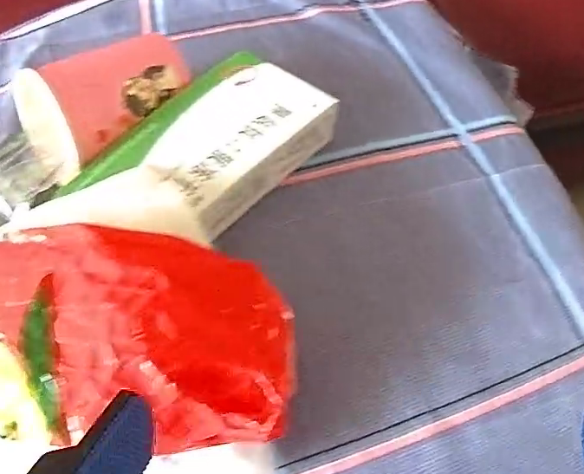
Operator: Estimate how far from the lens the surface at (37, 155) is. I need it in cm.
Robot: About 26.4 cm.
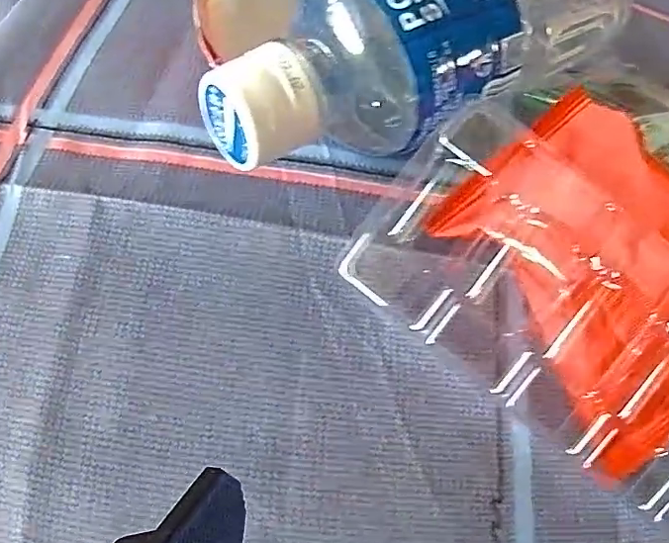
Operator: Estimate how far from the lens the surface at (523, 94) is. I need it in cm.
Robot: About 18.7 cm.
